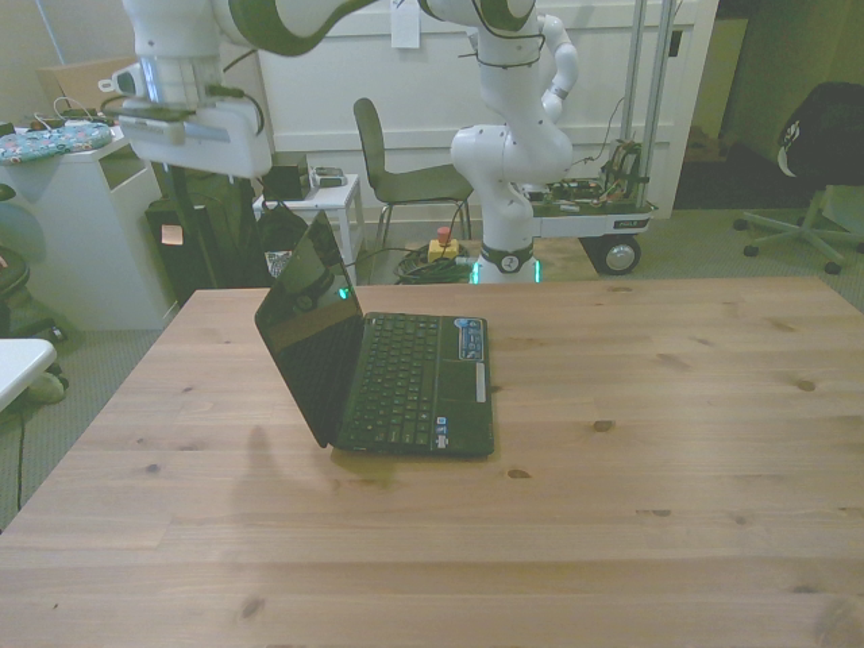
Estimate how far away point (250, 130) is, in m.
0.602
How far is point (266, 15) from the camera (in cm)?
53.8
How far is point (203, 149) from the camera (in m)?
0.631
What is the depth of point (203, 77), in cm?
59.1
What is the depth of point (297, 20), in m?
0.552
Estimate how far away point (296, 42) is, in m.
0.570
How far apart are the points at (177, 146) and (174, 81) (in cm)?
8.8
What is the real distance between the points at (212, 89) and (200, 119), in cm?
3.7
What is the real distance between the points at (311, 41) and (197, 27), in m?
0.121
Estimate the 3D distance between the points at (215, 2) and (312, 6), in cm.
11.6
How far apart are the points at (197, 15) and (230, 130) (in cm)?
11.7
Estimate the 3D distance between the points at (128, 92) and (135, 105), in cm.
1.8
